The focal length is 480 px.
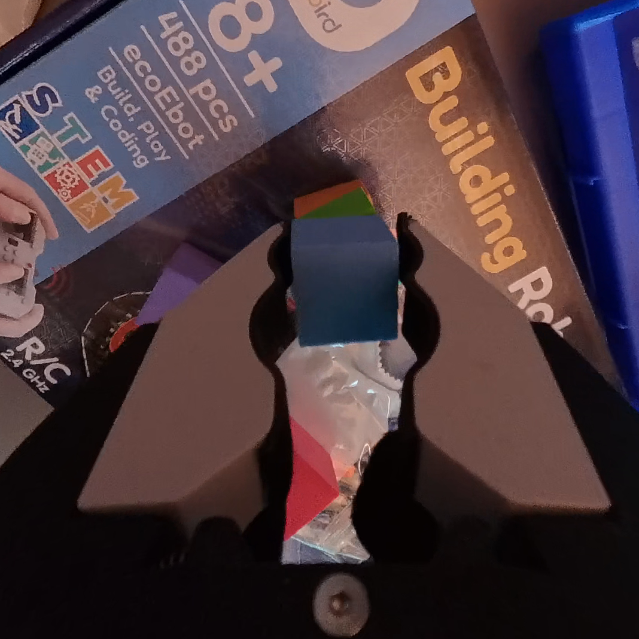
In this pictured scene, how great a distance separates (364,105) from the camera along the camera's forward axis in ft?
0.53

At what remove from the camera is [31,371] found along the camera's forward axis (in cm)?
20.8

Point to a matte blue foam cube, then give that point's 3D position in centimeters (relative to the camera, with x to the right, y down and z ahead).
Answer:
[344, 284], at (0.7, -0.9, 11.3)

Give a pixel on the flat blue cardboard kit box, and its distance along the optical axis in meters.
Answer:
[207,45], 0.152 meters

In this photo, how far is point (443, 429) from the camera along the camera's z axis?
0.07m

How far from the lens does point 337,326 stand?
0.390 feet

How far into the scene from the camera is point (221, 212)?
7.03 inches

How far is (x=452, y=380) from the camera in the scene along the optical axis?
0.266 feet

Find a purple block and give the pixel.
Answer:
(180, 284)

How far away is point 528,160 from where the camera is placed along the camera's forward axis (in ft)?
0.57

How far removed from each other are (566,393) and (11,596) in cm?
7.9

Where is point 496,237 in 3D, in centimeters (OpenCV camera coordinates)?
(7.3, -3.4, 18.8)

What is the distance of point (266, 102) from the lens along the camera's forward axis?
6.33 inches

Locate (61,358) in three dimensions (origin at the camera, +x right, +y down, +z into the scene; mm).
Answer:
(-103, 14, 205)
